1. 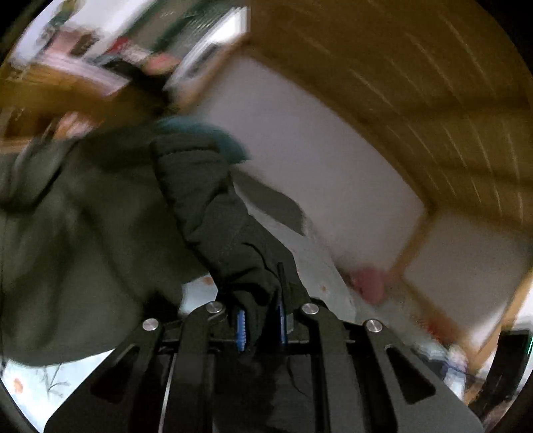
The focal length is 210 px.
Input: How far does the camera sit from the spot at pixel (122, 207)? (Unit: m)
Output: 0.278 m
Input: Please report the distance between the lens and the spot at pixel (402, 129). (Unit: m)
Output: 0.798 m
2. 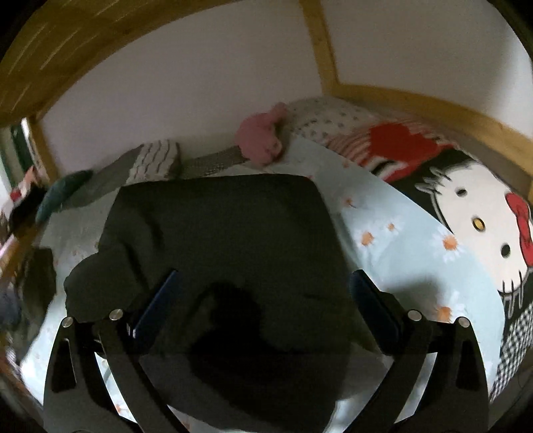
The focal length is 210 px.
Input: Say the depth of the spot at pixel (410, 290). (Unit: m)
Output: 0.200 m
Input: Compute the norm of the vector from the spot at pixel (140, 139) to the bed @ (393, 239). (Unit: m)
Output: 1.198 m
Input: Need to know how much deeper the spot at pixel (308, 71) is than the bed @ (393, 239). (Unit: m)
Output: 0.581 m
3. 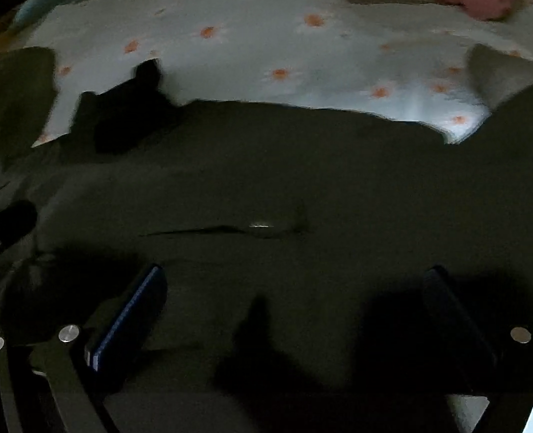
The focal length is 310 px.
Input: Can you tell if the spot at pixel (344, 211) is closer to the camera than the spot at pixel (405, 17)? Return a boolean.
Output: true
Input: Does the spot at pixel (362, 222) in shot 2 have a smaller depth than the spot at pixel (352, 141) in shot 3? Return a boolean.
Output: false
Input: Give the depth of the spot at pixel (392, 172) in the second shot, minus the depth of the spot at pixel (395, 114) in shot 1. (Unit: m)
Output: -0.403 m
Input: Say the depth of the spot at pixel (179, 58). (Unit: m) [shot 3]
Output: 0.379 m
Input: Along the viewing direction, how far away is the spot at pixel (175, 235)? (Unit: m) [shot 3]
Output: 0.221 m
